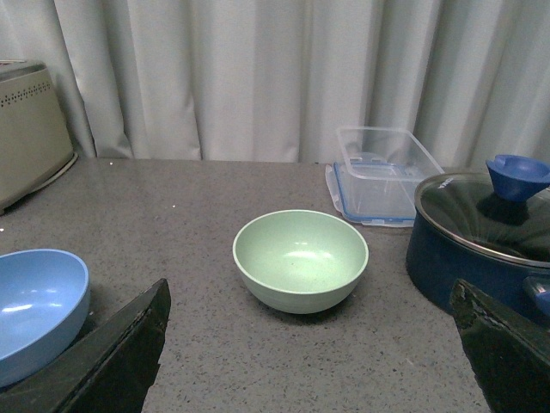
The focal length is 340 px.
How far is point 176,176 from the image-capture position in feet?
2.071

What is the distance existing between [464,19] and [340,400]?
614 mm

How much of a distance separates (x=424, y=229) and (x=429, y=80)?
0.407 m

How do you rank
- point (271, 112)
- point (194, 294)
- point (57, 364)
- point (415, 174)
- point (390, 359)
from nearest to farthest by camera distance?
1. point (57, 364)
2. point (390, 359)
3. point (194, 294)
4. point (415, 174)
5. point (271, 112)

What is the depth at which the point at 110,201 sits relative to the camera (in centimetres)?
55.2

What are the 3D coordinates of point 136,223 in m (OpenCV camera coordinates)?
(-0.202, 0.018, 0.496)

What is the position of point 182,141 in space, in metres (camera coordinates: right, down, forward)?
(-0.183, -0.137, 0.675)

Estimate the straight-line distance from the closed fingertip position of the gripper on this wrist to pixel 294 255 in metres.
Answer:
0.313

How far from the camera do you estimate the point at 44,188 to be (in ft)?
1.942

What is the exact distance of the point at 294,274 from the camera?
393mm

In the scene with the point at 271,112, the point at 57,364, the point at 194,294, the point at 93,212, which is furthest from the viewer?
the point at 271,112

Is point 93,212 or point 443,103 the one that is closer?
point 93,212

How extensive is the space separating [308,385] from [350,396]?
1.35 inches

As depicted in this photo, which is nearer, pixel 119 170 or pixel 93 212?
pixel 93 212

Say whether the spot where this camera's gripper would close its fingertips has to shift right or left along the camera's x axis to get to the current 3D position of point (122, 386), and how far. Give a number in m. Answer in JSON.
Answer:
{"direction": "left", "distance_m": 0.042}

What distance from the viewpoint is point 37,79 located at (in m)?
0.563

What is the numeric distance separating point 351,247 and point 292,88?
1.198ft

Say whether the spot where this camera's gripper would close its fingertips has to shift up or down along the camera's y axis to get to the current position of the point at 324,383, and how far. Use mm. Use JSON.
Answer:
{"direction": "down", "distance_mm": 121}

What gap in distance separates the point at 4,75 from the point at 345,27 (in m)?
0.528

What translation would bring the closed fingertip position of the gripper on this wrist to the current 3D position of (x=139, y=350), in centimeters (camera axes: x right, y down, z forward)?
(-4.1, 1.1, -1.9)

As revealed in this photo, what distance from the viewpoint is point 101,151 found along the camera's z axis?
697 mm

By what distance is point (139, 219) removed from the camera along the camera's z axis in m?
0.503

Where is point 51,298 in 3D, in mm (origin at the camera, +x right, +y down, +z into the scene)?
(-230, 89, 348)

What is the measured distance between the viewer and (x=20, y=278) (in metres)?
0.344

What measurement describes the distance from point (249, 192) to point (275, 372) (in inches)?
13.18

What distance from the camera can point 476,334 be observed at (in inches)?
3.48

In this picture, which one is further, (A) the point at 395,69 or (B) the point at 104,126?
(B) the point at 104,126
